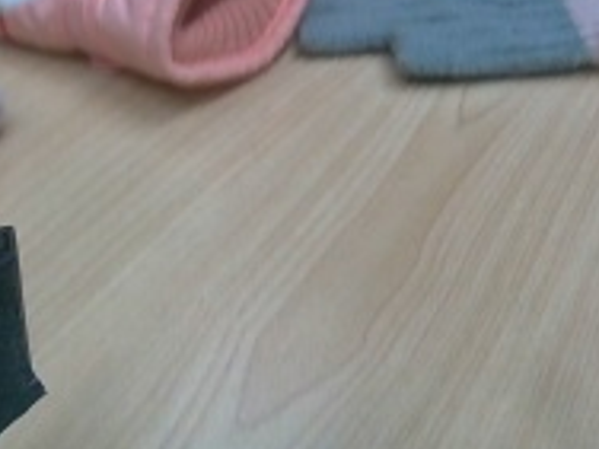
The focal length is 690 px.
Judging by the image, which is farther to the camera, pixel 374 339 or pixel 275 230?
pixel 275 230

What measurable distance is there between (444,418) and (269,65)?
0.535 ft

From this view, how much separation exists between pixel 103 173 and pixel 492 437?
14.0 cm

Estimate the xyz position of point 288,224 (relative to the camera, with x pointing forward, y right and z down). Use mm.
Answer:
(195, -3, 0)

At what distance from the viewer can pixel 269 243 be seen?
19.0cm

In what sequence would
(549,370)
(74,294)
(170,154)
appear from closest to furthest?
(549,370)
(74,294)
(170,154)

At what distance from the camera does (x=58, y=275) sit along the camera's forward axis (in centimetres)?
18.3

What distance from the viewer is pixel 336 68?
0.862 ft

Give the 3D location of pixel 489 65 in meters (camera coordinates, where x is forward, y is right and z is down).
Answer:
(0.249, 0.067, -0.057)

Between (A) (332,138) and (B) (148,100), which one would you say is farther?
(B) (148,100)

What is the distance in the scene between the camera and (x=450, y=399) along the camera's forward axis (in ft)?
0.49

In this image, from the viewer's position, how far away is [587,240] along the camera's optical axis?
186mm

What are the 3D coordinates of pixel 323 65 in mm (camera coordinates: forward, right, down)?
(265, 9, -61)

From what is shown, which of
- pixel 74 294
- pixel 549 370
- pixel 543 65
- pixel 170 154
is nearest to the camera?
pixel 549 370

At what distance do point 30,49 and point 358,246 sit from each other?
17.9cm

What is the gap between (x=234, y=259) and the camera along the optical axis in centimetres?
18.5

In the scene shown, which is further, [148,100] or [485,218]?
[148,100]

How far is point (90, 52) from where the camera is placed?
0.847 ft

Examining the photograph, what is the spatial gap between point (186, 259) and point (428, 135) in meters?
0.09

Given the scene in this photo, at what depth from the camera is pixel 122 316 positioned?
171 millimetres

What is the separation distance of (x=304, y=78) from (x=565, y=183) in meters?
0.10

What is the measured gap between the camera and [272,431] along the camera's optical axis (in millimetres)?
145

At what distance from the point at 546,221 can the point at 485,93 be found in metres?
0.07
